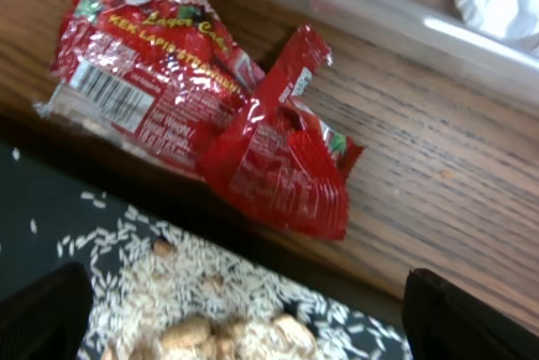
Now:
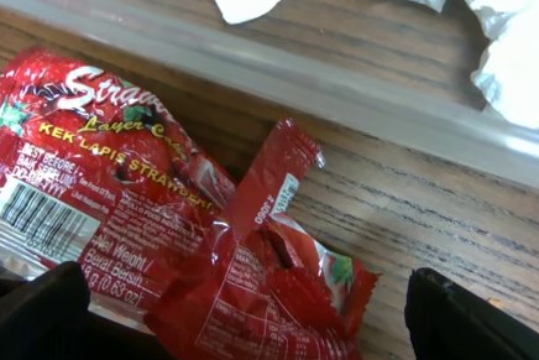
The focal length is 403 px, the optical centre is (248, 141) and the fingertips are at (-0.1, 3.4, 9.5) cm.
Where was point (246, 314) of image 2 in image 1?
[264, 171]
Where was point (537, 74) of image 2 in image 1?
[505, 0]
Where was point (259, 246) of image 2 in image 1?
[279, 120]
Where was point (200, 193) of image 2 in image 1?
[235, 79]
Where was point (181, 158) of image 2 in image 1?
[222, 50]
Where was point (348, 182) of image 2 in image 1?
[348, 79]
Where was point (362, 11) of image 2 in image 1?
out of view
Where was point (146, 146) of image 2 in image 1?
[192, 40]
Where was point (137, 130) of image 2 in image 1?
[187, 26]
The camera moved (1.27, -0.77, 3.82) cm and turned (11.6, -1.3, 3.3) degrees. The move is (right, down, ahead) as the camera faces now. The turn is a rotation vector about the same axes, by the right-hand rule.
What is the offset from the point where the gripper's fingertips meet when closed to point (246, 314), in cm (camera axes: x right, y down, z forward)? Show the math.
Match in image 1: (264, 171)
Lens distortion: small
Corrected for the turn = (264, 171) rotated by (-11.6, 1.3, -3.3) degrees = (278, 254)
Shift in y = 254 - 314 = -60 px
Pixels from centre = 254 - 141 = 113 px
Depth = (focal length * move down - pixels from centre * move ahead) / shift = (403 * (-0.77) - 113 * 3.82) / (-60) = (-310.31 - 431.66) / (-60) = -741.97 / (-60) = 12.4 cm
Right of the camera = (x - centre x) * depth / focal length = (246 - 248) * 12.4 / 403 = -0.1 cm
Down from the camera = (y - centre y) * depth / focal length = (314 - 141) * 12.4 / 403 = 5.3 cm
From the fingertips = (right, down, depth) - fingertips = (-0.1, 5.3, 12.4) - (-0.1, 3.4, 9.5) = (0.0, 1.9, 2.9) cm
Would the fingertips close on that exact spot? no
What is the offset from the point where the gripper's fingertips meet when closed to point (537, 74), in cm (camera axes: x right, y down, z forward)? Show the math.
Match in image 1: (505, 0)
Lens distortion: small
Corrected for the turn = (505, 0) rotated by (-11.6, 1.3, -3.3) degrees = (498, 71)
Shift in x = 498 - 537 = -39 px
Pixels from centre = 498 - 248 = 250 px
Depth = (focal length * move right - pixels from centre * move ahead) / shift = (403 * 1.27 - 250 * 3.82) / (-39) = (511.81 - 955) / (-39) = -443.19 / (-39) = 11.4 cm
Right of the camera = (x - centre x) * depth / focal length = (537 - 248) * 11.4 / 403 = 8.2 cm
Down from the camera = (y - centre y) * depth / focal length = (74 - 141) * 11.4 / 403 = -1.9 cm
From the fingertips = (right, down, depth) - fingertips = (8.2, -1.9, 11.4) - (-0.1, 3.4, 9.5) = (8.3, -5.3, 1.9) cm
Would the fingertips close on that exact spot? no
